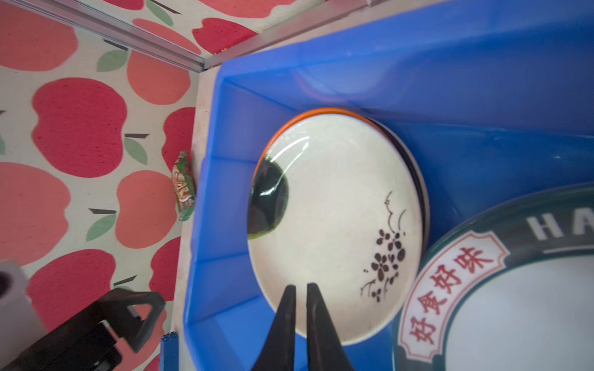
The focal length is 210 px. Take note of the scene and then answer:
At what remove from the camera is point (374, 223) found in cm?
14.1

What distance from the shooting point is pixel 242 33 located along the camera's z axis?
367mm

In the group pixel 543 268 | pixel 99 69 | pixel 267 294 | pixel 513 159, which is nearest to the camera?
pixel 543 268

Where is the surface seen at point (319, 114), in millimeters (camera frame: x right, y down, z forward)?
(16, -47, 165)

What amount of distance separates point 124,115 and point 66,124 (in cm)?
9.3

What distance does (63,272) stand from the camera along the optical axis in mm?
441

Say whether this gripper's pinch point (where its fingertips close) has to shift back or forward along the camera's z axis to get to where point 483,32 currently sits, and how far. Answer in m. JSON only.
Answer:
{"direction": "back", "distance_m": 0.038}

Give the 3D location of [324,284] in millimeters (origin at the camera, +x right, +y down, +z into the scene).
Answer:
(19, 78, 161)

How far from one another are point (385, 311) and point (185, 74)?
2.050ft

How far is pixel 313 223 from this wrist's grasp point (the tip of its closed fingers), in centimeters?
8.4

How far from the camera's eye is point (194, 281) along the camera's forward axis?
202 mm

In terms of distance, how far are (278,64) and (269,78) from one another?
0.025m

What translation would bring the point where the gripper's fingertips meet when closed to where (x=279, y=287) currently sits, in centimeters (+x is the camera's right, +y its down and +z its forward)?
(-1.7, 3.9, 8.6)

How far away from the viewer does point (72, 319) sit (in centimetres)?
19.8

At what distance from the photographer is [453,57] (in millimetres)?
67

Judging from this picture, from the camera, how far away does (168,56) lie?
48.4 cm

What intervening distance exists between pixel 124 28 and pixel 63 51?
111 millimetres

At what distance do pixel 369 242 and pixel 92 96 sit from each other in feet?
1.917

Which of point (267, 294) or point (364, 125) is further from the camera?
point (267, 294)

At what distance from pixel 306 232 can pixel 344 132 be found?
85 millimetres

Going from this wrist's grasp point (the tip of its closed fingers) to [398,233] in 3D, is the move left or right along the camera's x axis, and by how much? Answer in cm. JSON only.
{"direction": "right", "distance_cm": 6.1}

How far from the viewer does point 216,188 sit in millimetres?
196

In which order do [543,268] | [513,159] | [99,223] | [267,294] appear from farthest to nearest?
[99,223]
[267,294]
[513,159]
[543,268]

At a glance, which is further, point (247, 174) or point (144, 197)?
point (144, 197)

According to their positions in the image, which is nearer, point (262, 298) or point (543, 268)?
point (543, 268)

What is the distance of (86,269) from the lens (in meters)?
0.466

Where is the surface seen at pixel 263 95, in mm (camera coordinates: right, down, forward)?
(-35, -73, 197)
